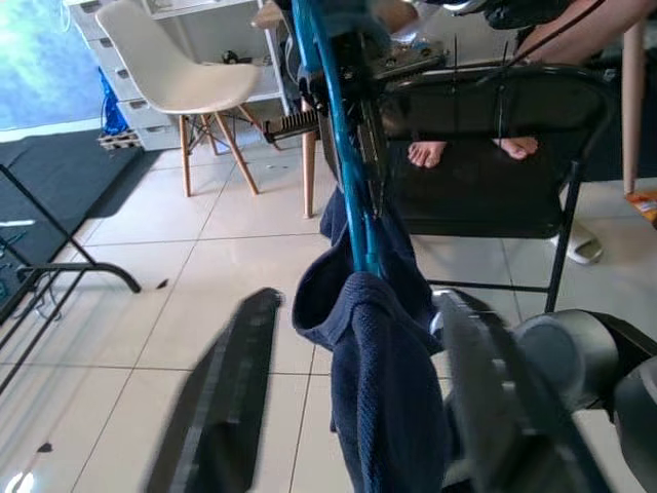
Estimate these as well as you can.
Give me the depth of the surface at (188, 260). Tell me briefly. Maybe 155cm.
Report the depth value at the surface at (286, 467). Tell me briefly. 96cm or so.
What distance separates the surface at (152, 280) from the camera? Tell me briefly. Roughly 151cm from the viewpoint.
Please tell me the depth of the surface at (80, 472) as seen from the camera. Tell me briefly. 102cm from the camera.
